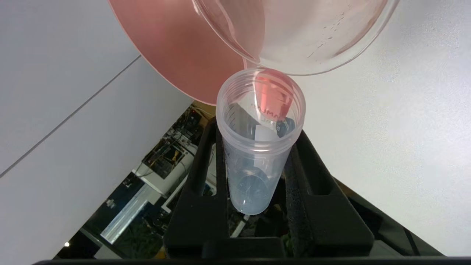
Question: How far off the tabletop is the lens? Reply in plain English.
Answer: It's 0.181m up.

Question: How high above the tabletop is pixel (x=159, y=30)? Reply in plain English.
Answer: It's 0.043m up.

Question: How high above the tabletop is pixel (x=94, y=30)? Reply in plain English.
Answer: It's 0.064m up.

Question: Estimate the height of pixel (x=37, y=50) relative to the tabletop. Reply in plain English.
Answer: It's 0.131m up.

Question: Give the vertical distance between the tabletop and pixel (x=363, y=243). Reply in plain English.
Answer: Its height is 0.159m.

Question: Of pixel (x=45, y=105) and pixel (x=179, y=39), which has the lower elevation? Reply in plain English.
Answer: Pixel (x=179, y=39) is lower.

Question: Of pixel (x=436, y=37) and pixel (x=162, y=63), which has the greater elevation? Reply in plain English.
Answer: Pixel (x=162, y=63) is higher.

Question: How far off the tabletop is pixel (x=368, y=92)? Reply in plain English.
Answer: Its height is 0.000m.

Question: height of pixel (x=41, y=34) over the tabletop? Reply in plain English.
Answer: Its height is 0.117m.

